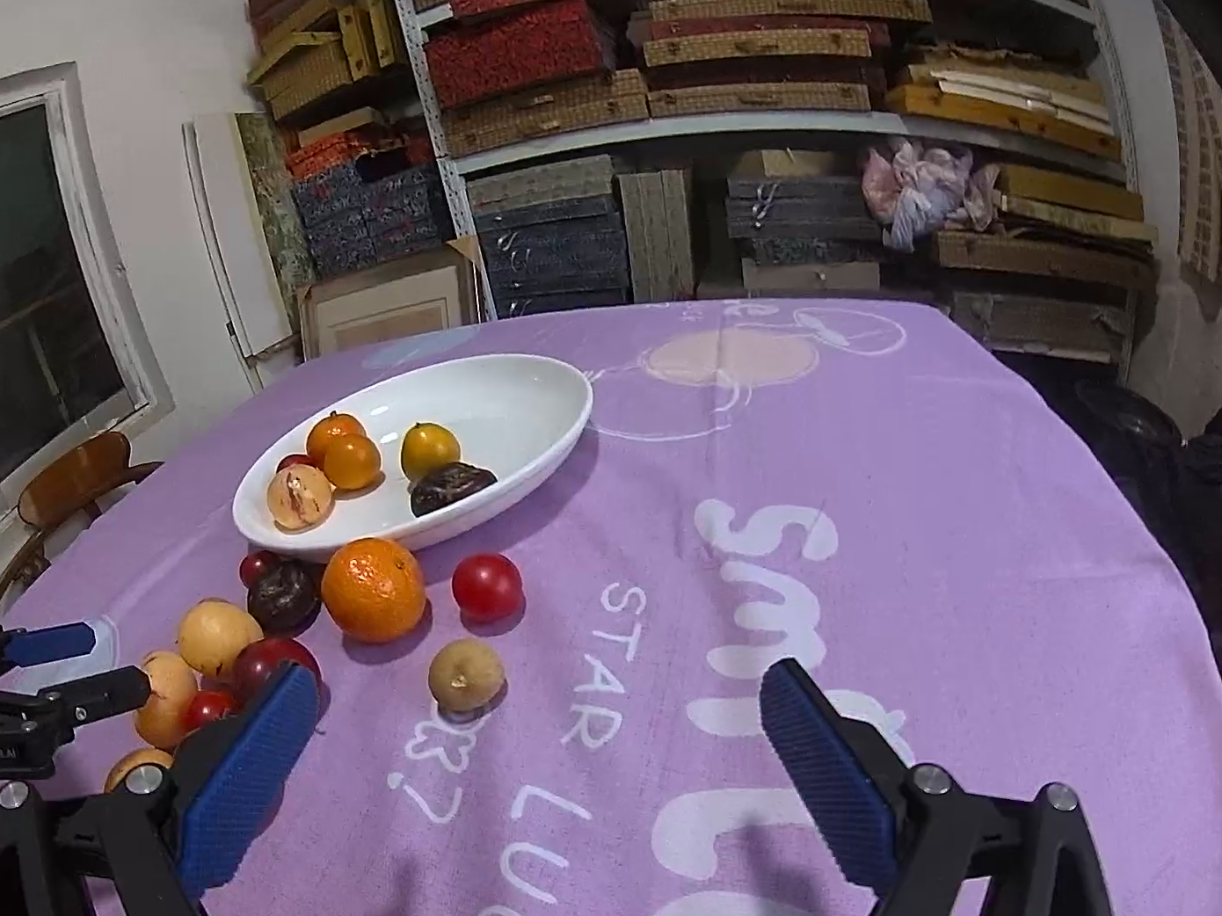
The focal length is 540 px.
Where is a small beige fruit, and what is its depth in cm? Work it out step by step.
Position in the image: (465, 672)
Opposite edges: (449, 643), (480, 706)
Apparent size = sqrt((480 - 449)^2 + (706 - 643)^2) = 70 px
True size: about 2.7 cm
Depth = focal length * true size / apparent size = 540 * 2.7 / 70 = 20.8 cm
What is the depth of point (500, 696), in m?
0.206
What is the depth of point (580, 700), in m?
0.198
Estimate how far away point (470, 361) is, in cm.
44.9
